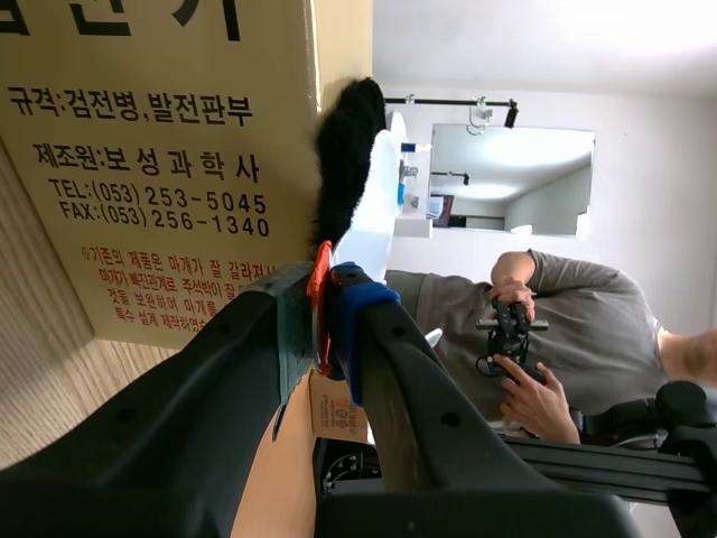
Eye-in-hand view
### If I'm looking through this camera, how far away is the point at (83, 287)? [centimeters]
Roughly 16.6 centimeters.

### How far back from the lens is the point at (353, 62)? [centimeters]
About 14.8 centimeters from the camera.

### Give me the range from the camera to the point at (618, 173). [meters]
The camera is 2.407 meters from the point at (618, 173).

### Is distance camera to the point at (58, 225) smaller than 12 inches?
Yes

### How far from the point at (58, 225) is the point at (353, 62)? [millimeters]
Estimated: 116 millimeters.

